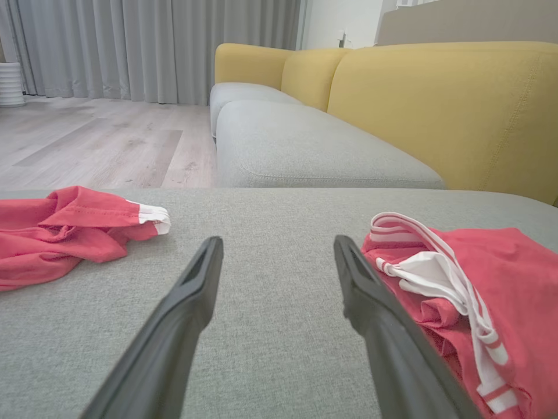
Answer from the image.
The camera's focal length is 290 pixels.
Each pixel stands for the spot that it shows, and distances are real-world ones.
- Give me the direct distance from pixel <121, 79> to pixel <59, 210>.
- 365.2 centimetres.
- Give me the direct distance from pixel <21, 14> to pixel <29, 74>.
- 56.6 centimetres.
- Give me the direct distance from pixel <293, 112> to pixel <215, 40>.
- 262.4 centimetres.
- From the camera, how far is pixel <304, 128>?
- 93.5 centimetres.
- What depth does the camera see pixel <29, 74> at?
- 294.9 centimetres.
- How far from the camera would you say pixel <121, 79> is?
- 319.6 centimetres.
